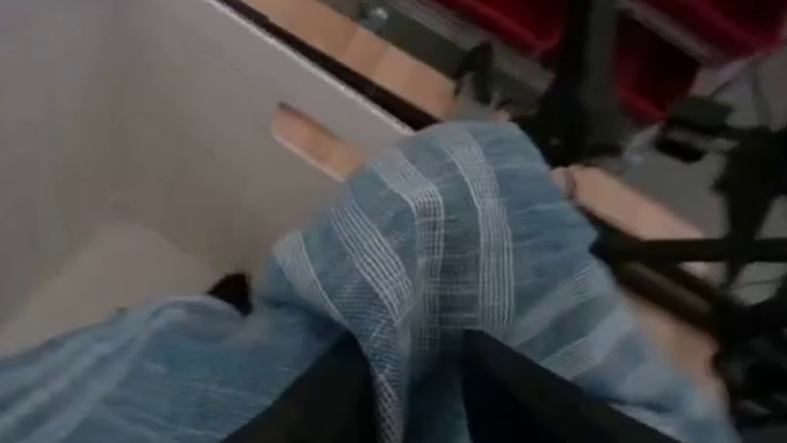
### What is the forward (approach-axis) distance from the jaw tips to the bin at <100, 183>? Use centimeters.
23.5

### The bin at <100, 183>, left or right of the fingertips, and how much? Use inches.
left: 7.8

